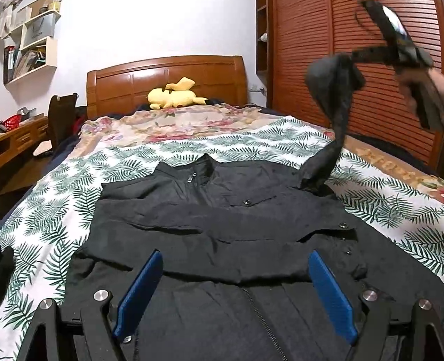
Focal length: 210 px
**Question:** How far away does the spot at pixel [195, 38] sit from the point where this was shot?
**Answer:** 1.60m, roughly.

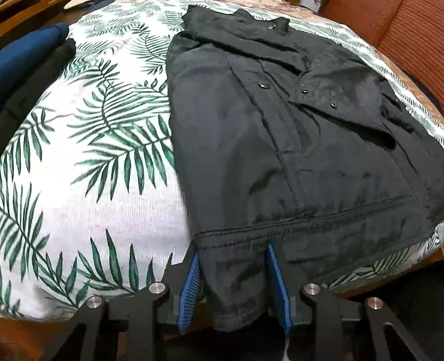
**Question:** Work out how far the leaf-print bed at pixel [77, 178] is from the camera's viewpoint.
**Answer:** The depth is 0.11m.

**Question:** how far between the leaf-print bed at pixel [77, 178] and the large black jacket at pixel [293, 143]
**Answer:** Best guess: 0.15m.

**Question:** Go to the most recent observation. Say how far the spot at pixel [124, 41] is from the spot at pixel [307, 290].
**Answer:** ~0.40m

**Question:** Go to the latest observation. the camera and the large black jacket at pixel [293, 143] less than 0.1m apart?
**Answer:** No

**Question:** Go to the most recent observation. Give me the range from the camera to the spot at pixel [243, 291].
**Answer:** Depth: 0.10m.

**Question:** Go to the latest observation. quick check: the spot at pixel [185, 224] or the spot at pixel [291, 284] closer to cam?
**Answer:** I'd say the spot at pixel [291, 284].

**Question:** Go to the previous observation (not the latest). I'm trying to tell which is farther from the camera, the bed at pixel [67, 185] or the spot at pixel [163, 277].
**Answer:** My answer is the bed at pixel [67, 185].

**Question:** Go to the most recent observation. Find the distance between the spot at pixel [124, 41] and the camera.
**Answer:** I'd say 0.28m.

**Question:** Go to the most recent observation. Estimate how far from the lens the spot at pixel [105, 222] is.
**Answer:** Close to 0.10m.

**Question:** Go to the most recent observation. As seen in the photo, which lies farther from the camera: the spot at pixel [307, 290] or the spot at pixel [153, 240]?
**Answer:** The spot at pixel [153, 240] is farther.

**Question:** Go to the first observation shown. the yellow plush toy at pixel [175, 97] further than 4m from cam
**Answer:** No

